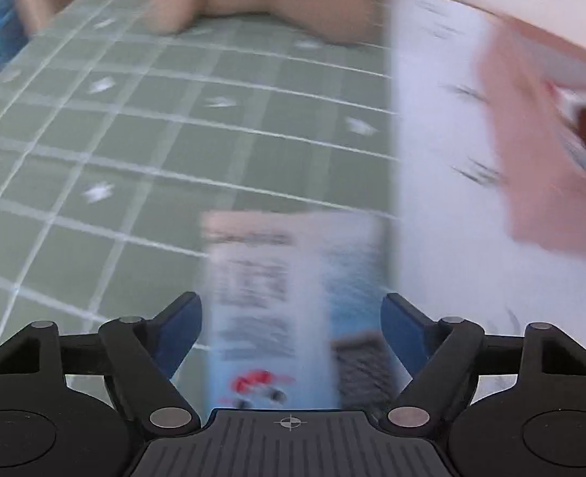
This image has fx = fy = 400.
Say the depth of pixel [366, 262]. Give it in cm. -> 21.9 centimeters
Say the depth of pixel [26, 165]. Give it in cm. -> 22.7 centimeters
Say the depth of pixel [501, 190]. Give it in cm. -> 25.9 centimeters
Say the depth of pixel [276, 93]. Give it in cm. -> 28.5 centimeters
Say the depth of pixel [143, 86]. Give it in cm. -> 27.7 centimeters
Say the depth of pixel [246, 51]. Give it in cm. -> 31.1 centimeters
